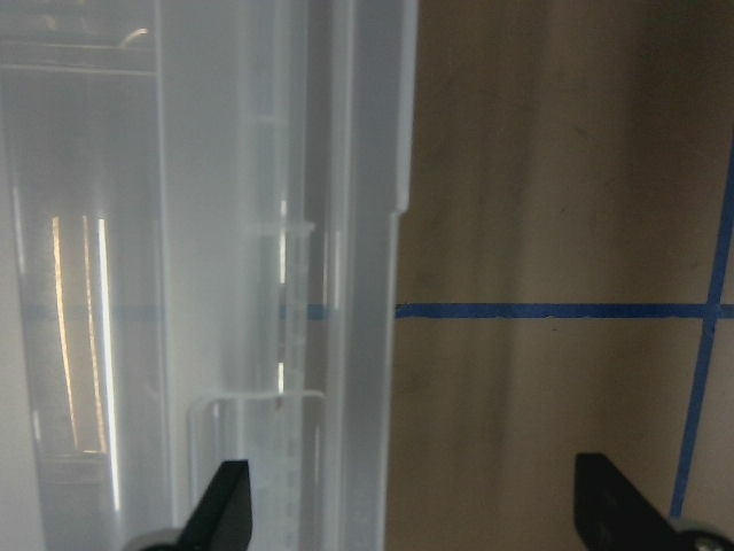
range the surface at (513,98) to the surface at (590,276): 5 inches
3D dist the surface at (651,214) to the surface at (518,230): 3 inches
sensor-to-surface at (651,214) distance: 13 inches
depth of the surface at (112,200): 11 inches
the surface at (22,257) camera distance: 11 inches
